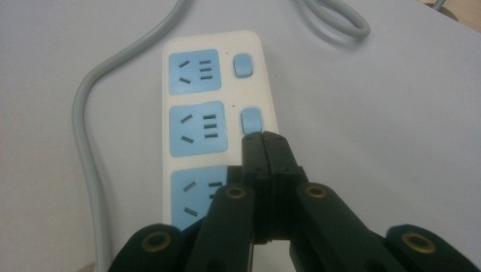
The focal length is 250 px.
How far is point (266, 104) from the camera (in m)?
0.155
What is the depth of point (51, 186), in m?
0.168
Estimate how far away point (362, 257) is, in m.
0.049
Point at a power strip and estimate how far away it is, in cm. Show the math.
Position in the image: (195, 95)
Edge pixels: (162, 129), (277, 129)
Apparent size = 277 − 162 = 115 px
True size ≈ 7.0 cm
Depth = focal length × true size / apparent size = 250 × 7.0 / 115 = 15.2 cm
